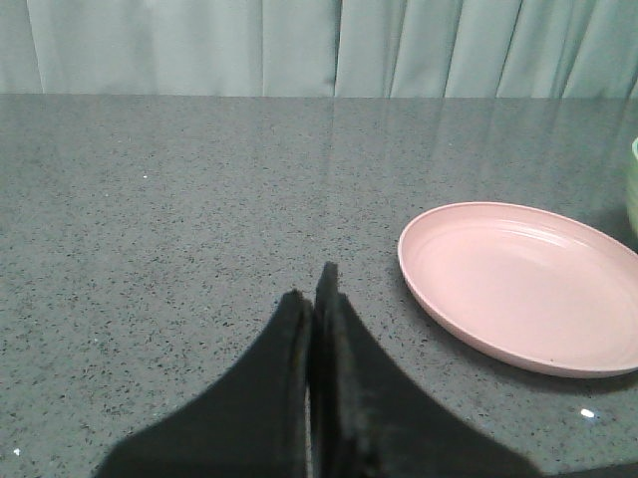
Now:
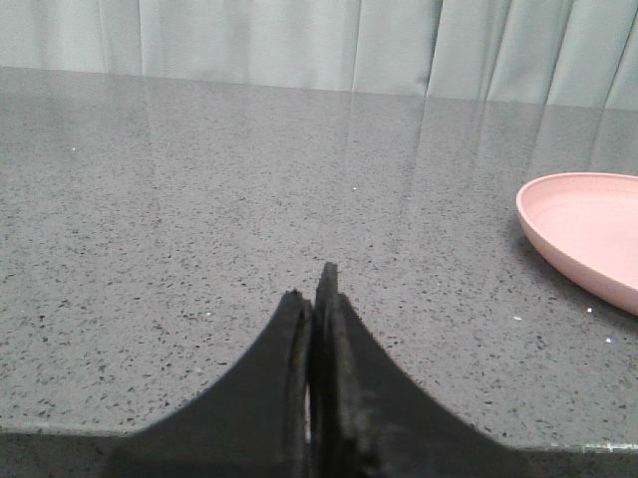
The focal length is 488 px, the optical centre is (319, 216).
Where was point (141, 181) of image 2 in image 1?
[54, 243]
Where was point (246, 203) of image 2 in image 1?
[162, 259]
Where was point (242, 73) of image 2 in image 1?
[149, 83]
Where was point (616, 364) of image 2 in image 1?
[471, 398]
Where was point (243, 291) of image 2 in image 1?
[163, 367]
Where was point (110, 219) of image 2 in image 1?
[28, 297]
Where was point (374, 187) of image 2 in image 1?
[283, 224]
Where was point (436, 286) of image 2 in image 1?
hidden
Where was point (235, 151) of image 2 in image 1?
[148, 192]
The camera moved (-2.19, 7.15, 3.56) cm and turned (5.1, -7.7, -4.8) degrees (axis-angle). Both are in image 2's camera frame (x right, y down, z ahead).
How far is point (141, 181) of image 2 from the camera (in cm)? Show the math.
In image 1: (54, 243)
Lens distortion: small
With the camera's turn undone = (54, 243) rotated by (-5.1, 7.7, 4.8) degrees = (129, 265)
Shift in y = 265 − 181 = 84 px
Pixels from centre = 265 − 216 = 49 px
Depth = (focal length × move down − pixels from centre × move ahead) / shift = (488 × 7.15 − 49 × 3.56) / 84 = (3489.2 − 174.44) / 84 = 3314.76 / 84 = 39.5 cm
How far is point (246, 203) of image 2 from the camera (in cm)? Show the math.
In image 1: (162, 259)
Lens distortion: small
With the camera's turn undone = (162, 259) rotated by (-5.1, 7.7, 4.8) degrees = (226, 291)
Shift in y = 291 − 203 = 88 px
Pixels from centre = 291 − 216 = 75 px
Depth = (focal length × move down − pixels from centre × move ahead) / shift = (488 × 7.15 − 75 × 3.56) / 88 = (3489.2 − 267) / 88 = 3222.2 / 88 = 36.6 cm
